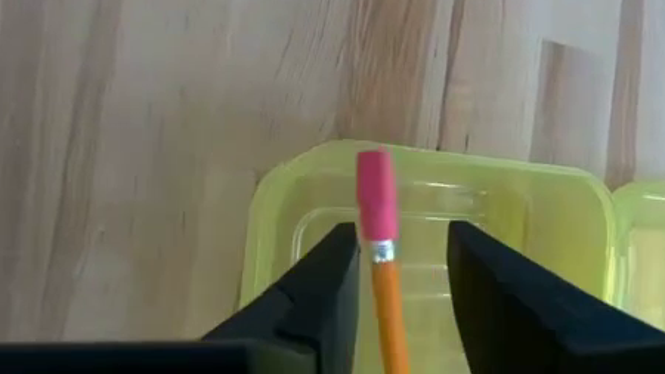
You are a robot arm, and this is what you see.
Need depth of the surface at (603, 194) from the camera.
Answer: 17.4 cm
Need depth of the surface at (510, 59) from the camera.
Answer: 20.1 cm
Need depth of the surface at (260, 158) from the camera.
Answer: 17.5 cm
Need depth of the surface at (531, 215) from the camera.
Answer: 20.5 cm
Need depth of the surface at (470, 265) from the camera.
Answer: 8.6 cm
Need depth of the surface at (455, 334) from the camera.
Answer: 20.0 cm
